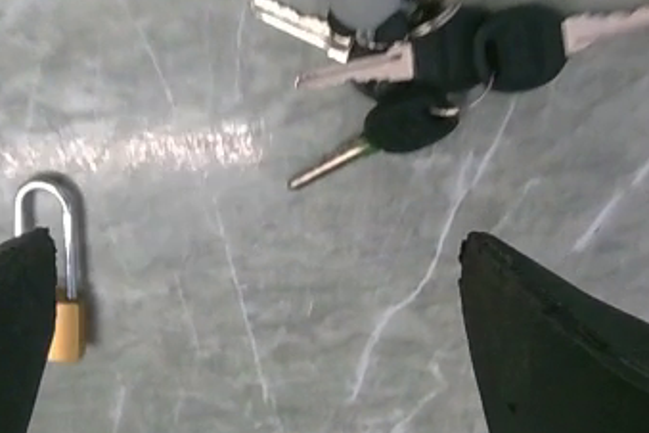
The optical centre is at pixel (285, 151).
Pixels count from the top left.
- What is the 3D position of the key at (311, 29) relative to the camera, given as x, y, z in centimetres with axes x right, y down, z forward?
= (0.9, -3.9, 24.5)
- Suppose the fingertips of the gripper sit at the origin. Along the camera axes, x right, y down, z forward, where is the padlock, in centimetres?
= (-8.2, -0.7, 12.9)
